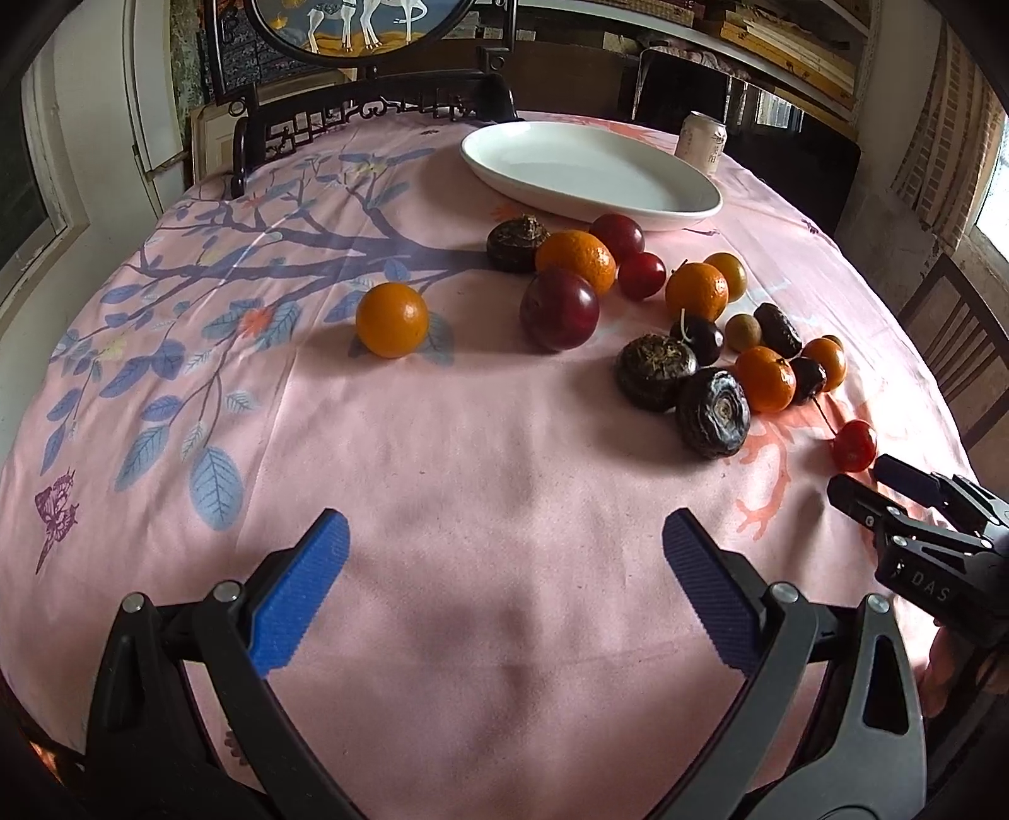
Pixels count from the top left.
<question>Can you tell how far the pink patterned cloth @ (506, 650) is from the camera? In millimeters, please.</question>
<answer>The pink patterned cloth @ (506, 650) lies at roughly 112 mm from the camera.</answer>
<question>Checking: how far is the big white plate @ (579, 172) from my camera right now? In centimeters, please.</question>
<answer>The z-distance from the camera to the big white plate @ (579, 172) is 34.7 cm.</answer>
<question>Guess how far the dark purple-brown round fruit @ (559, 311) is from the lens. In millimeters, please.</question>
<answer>The dark purple-brown round fruit @ (559, 311) lies at roughly 175 mm from the camera.</answer>
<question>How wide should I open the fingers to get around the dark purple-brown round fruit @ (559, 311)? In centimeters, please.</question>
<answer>The dark purple-brown round fruit @ (559, 311) measures 3.8 cm across.</answer>
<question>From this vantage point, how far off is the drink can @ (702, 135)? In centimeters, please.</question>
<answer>Measured from the camera, the drink can @ (702, 135) is 37.9 cm away.</answer>
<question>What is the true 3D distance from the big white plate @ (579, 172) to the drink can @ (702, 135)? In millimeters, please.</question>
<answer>Measured in 3D, the distance from the big white plate @ (579, 172) to the drink can @ (702, 135) is 222 mm.</answer>
